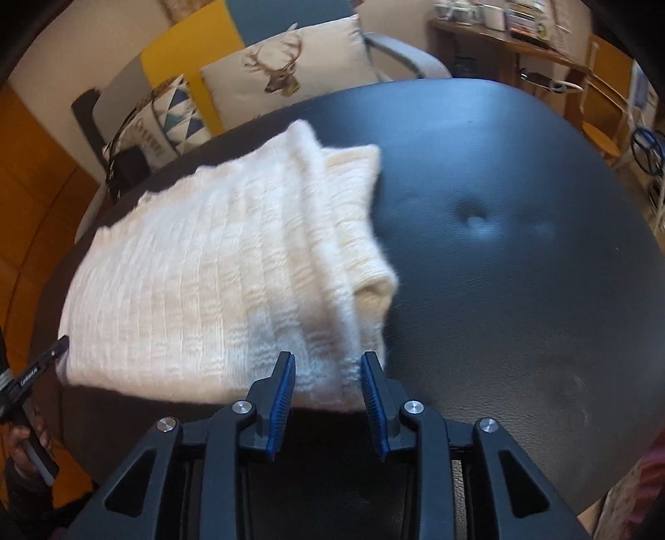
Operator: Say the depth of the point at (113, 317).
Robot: 17 cm.
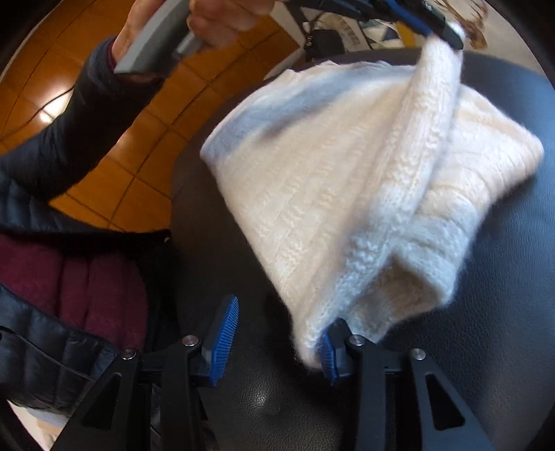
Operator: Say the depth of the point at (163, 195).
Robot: 130 cm.
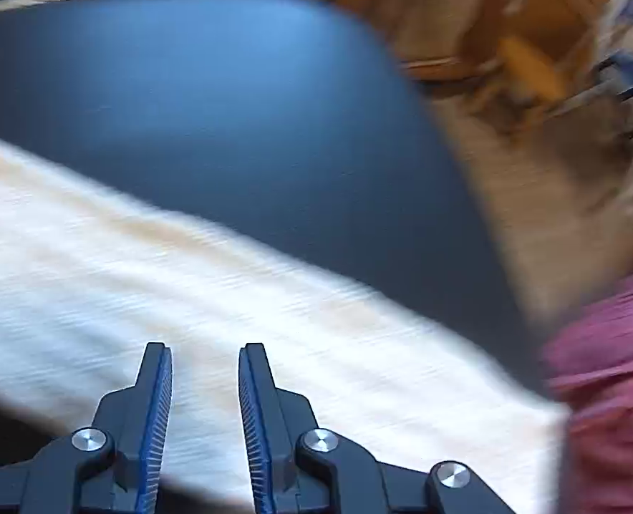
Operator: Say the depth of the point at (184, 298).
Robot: 20 cm.
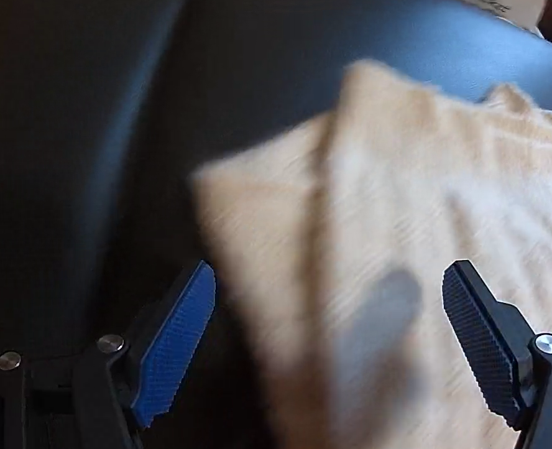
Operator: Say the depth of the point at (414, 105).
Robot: 17 cm.
